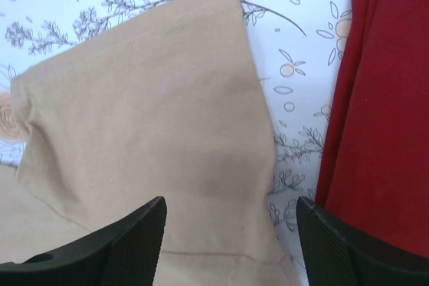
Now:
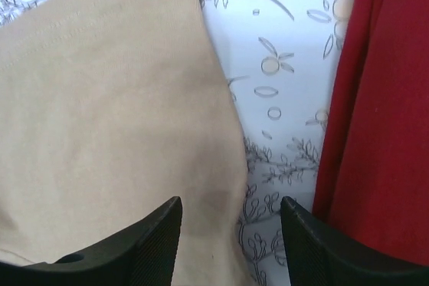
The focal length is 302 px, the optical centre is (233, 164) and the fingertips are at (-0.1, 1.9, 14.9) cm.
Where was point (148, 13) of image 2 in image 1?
[204, 33]
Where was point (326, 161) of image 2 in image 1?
[328, 146]
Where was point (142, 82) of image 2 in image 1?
[195, 85]
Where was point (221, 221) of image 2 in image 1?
[252, 198]
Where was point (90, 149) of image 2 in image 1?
[148, 137]
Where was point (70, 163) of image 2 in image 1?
[130, 148]
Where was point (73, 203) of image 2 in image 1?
[130, 181]
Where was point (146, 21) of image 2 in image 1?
[201, 38]
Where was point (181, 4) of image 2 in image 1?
[231, 27]
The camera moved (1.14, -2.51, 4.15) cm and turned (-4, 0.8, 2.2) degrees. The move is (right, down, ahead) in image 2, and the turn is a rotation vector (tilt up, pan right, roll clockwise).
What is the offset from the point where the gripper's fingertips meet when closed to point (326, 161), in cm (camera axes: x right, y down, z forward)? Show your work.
In image 1: (328, 146)
Lens distortion: small
With the camera's turn undone = (328, 146) rotated by (4, -0.8, -2.2) degrees = (323, 121)
Disparity in y = 121 - 161 = -40 px
Pixels from centre = 121 - 164 = -43 px
Depth = (focal length * move down - pixels from centre * move ahead) / disparity = (302 * (-2.51) - (-43) * 4.15) / (-40) = (-758.02 - (-178.45)) / (-40) = -579.57 / (-40) = 14.5 cm
Right of the camera = (x - centre x) * depth / focal length = (326 - 233) * 14.5 / 302 = 4.5 cm
Down from the camera = (y - centre y) * depth / focal length = (161 - 164) * 14.5 / 302 = -0.1 cm
Offset = (right, down, depth) - fingertips = (4.5, -0.1, 14.5) - (-0.1, 1.9, 14.9) = (4.6, -2.0, -0.4) cm
Would the fingertips close on that exact spot? maybe
